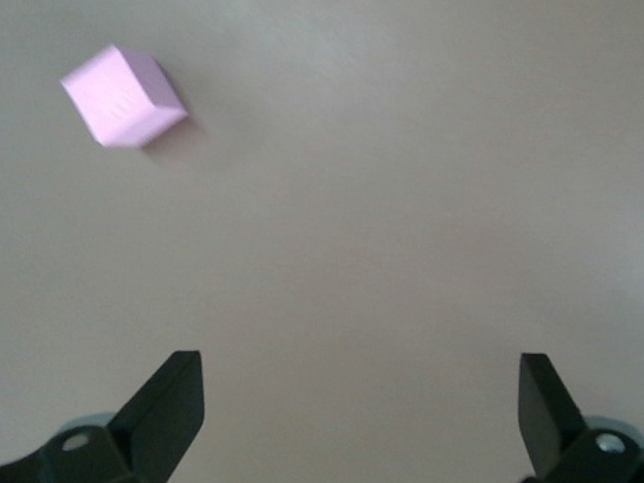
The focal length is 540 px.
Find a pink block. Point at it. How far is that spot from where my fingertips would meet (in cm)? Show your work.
Where the fingertips would meet: pixel (360, 384), depth ≈ 16.4 cm
Pink block: pixel (122, 95), depth ≈ 46.0 cm
Forward = object depth − fingertip depth = 46.0 − 16.4 = 29.6 cm
Right of the fingertips ≈ -22.3 cm
Down from the fingertips ≈ -13.6 cm
Total distance = √(forward² + right² + down²) = √(29.6² + (-22.3)² + (-13.6)²) = 39.5 cm
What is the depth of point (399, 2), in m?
0.49
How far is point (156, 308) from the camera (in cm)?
52.9
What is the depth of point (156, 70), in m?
0.51
